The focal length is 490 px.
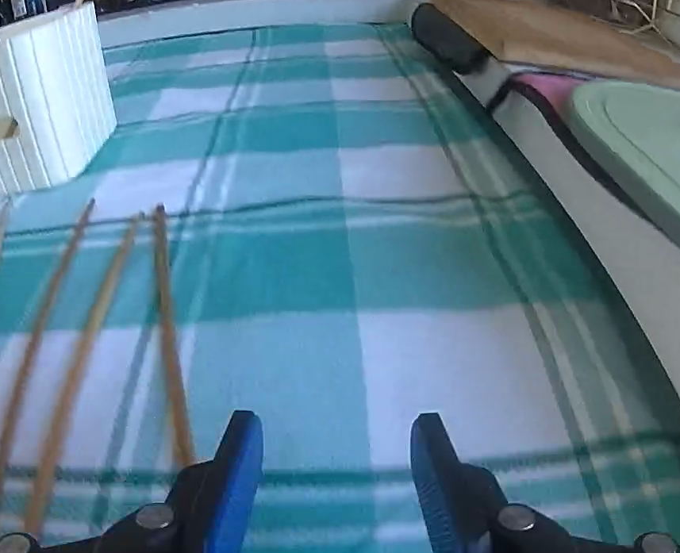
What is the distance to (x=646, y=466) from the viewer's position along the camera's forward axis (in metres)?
0.148

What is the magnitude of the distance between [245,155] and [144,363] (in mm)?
195

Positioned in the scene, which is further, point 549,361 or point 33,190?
point 33,190

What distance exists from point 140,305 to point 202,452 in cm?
9.3

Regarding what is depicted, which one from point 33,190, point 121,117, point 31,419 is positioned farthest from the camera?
point 121,117

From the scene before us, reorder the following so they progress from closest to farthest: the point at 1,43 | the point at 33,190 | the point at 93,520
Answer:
1. the point at 93,520
2. the point at 1,43
3. the point at 33,190

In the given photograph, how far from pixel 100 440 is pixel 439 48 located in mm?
455

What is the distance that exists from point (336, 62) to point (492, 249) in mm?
378

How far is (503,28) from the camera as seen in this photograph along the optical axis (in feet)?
1.220

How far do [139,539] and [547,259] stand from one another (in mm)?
232

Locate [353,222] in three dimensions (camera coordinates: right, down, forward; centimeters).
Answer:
(0.8, -3.0, 27.4)

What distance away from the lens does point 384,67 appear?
510 mm

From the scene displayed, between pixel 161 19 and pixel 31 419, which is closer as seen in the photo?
pixel 31 419

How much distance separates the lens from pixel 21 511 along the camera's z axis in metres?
0.139

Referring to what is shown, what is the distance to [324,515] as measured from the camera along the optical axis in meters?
0.148

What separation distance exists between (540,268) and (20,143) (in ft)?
1.179

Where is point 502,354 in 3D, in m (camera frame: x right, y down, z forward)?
(0.069, 0.033, 0.197)

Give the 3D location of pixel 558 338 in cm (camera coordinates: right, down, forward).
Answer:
(9.8, 2.7, 20.1)

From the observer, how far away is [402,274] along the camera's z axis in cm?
23.9

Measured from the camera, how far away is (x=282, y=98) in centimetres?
43.6

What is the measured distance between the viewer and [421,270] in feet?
0.790

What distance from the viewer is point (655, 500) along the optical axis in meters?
0.136

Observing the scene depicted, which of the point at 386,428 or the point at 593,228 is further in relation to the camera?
the point at 593,228
